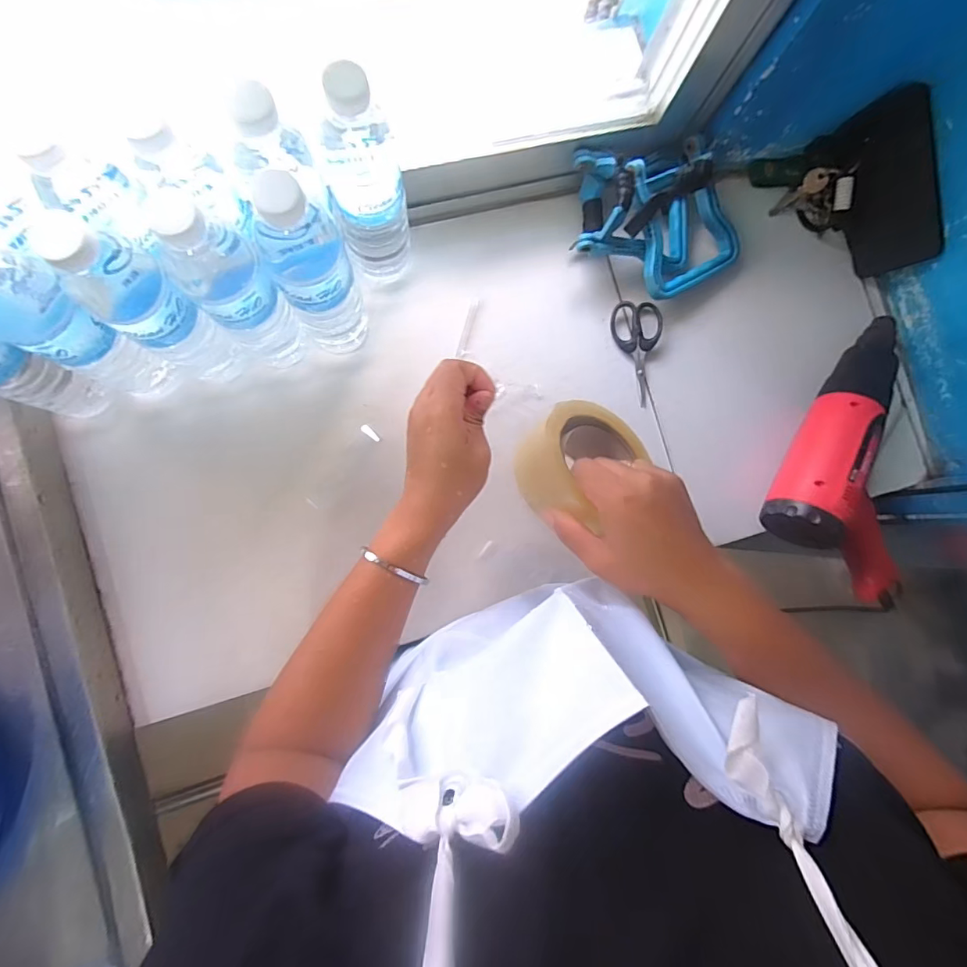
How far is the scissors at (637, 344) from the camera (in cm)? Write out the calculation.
Edge pixels: (644, 301), (644, 407)
Actual size parallel to the image plane ≈ 11.4 cm
Size in the image = 407 - 301 = 106 px
Focal length ≈ 480 px
Distance from the camera = focal length × actual size / size in the image = 480 × 11.4 / 106 = 51.6 cm
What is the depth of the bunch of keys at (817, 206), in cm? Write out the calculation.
Edge pixels: (771, 209), (851, 208)
Actual size parallel to the image plane ≈ 9.0 cm
Size in the image = √((851 - 771)² + (209 - 208)²) = 80 px
Distance from the camera = focal length × actual size / size in the image = 480 × 9.0 / 80 = 54.0 cm
